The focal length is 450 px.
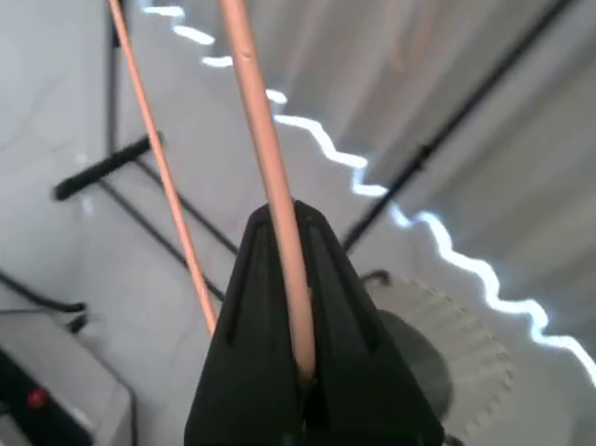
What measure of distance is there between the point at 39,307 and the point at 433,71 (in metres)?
1.202

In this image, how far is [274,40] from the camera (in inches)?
59.79

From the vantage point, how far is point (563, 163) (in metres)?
1.224

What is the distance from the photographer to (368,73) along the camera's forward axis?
137.3cm

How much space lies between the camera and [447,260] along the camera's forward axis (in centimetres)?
162.7

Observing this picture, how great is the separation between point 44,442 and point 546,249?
1.400 m

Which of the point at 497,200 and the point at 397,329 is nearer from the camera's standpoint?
the point at 397,329

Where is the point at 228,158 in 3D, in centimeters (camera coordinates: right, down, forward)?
(-24.1, -22.4, 152.7)

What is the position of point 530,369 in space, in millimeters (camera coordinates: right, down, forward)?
(740, 471, 1518)

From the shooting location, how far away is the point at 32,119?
133.7cm

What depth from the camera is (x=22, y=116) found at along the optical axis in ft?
4.366

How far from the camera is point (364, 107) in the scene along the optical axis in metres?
1.457

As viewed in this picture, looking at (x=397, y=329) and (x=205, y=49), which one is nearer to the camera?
(x=397, y=329)

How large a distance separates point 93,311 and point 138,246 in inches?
8.86

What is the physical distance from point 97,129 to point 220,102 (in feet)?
1.496

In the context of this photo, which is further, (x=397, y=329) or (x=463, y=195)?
(x=463, y=195)

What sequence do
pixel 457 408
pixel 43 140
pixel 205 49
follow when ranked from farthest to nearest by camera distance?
pixel 205 49, pixel 43 140, pixel 457 408

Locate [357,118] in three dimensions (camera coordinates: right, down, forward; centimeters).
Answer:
(19.1, -34.8, 151.6)

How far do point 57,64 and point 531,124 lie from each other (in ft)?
4.891

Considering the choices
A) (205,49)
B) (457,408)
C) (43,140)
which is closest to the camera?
(457,408)

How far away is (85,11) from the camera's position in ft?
5.388

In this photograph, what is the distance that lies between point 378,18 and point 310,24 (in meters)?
0.241

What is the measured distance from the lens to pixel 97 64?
1.529 meters
